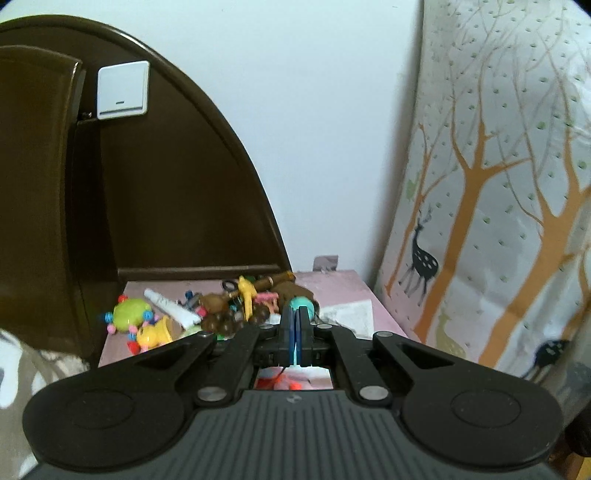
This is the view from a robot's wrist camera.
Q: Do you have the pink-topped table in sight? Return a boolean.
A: True
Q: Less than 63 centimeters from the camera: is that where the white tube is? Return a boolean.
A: True
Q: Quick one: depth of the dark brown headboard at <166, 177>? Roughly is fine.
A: 39 centimeters.
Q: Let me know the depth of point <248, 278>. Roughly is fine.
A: 49 centimeters.
